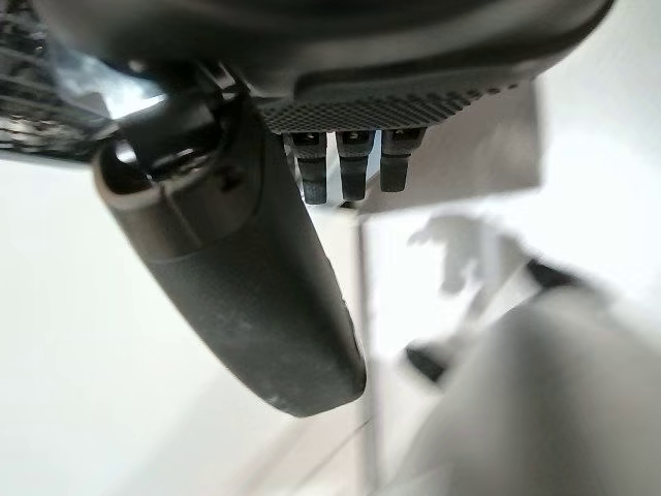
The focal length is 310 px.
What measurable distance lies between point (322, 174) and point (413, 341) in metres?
0.674

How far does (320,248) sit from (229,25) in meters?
0.046

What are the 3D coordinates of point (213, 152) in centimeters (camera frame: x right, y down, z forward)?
(-1.9, -1.7, 4.9)

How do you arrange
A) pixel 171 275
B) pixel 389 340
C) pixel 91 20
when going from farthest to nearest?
pixel 389 340 → pixel 171 275 → pixel 91 20

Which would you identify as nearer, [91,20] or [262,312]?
[91,20]

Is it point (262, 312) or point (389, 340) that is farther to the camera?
point (389, 340)

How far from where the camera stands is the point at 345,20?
43 mm

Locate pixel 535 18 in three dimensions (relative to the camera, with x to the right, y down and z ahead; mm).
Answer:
(31, -36, 47)

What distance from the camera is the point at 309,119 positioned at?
0.074 metres

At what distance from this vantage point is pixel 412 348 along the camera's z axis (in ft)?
2.353

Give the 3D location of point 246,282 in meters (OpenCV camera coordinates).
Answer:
(-0.016, 0.005, 0.061)

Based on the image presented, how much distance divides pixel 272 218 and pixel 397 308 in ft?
2.441

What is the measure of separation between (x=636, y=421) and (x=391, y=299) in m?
0.654

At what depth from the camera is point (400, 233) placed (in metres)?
0.743

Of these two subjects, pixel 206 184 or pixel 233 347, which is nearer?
pixel 206 184

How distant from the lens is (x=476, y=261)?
0.660m

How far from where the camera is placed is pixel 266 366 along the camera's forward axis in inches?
3.02

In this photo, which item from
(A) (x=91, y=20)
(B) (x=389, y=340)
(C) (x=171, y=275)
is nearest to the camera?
(A) (x=91, y=20)

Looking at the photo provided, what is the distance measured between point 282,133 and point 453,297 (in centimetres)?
67.5

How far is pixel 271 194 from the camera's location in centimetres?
5.7

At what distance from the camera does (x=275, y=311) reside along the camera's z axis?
0.066 meters

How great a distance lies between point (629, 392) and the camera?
138 mm
